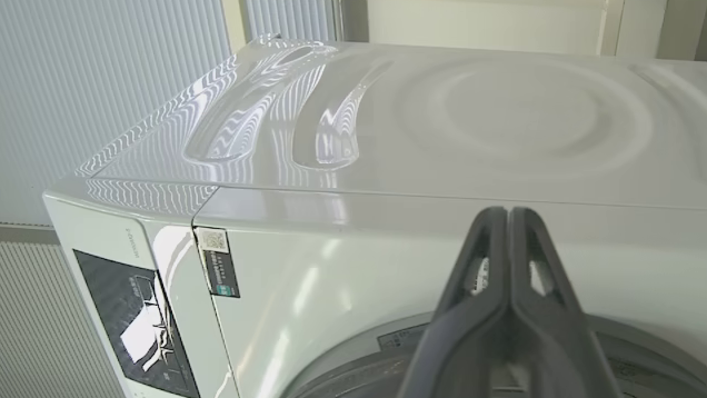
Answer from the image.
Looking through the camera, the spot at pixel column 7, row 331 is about seventy inches away.
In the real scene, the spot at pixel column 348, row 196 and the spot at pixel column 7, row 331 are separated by sixty-six inches, point to point.
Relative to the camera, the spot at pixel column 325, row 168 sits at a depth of eighteen inches.
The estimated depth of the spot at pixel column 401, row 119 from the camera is twenty inches.
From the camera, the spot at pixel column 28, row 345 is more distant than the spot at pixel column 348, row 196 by fifty-four inches.
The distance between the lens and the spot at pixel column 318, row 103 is twenty-one inches.
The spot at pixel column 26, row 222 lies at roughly sixty inches from the camera.
